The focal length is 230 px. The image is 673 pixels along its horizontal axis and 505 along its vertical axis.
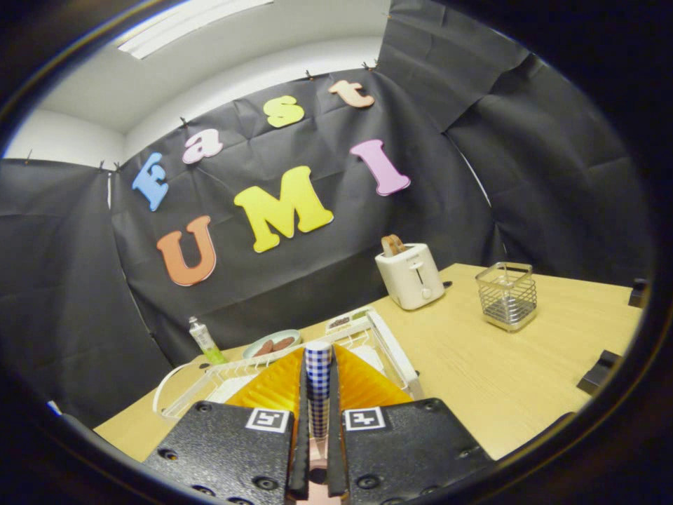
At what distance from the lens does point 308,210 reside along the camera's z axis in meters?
0.867

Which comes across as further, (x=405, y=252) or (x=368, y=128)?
(x=368, y=128)

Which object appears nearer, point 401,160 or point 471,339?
point 471,339

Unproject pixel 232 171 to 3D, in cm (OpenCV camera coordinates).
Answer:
(-44.1, -40.6, 84.2)

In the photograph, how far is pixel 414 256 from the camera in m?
0.542

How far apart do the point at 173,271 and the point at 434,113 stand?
59.83 inches

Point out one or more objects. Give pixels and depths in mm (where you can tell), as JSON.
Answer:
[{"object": "cream toaster", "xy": [410, 275], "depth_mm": 541}, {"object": "orange ribbed plate", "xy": [275, 386]}, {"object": "white wire dish rack", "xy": [387, 340]}, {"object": "pale wooden table", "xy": [495, 372]}, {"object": "square metal mesh basket", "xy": [506, 296]}]

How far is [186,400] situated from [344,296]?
687mm

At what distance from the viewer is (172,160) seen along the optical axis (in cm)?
82.0

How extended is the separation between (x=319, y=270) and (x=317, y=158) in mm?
534

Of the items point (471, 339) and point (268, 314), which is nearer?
point (471, 339)

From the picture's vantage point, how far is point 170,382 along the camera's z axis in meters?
0.480

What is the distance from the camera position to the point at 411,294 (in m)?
0.545

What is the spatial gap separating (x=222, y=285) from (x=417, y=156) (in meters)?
1.066

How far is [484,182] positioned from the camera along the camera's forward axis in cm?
84.9

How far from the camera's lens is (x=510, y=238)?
0.832 metres

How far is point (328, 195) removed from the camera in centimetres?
87.4

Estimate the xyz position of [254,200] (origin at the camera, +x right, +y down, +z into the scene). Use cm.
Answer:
(-32.6, -24.5, 85.0)
